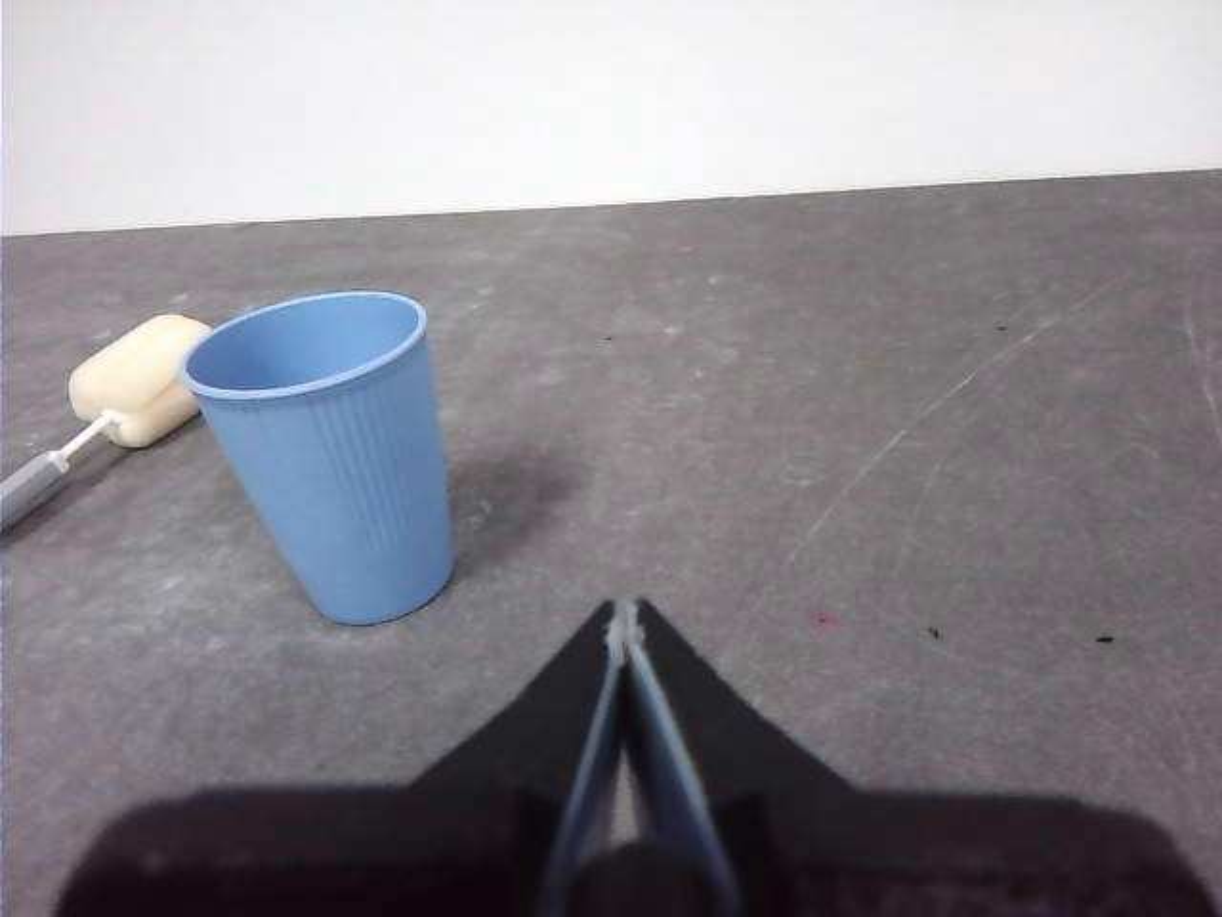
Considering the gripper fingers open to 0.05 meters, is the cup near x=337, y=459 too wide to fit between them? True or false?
true
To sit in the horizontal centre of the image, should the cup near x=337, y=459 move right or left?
right
